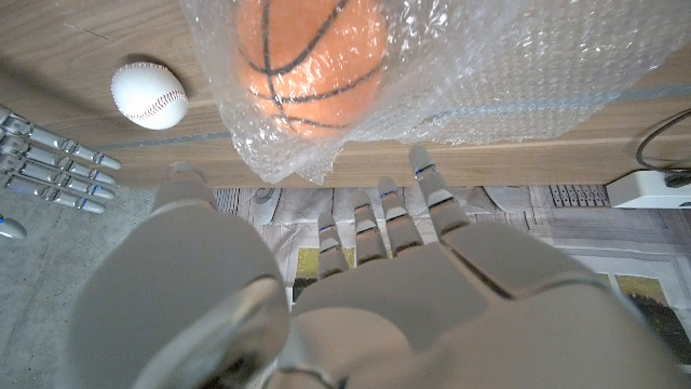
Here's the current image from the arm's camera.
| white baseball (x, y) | x=149, y=96 |
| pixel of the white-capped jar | Can't see any white-capped jar |
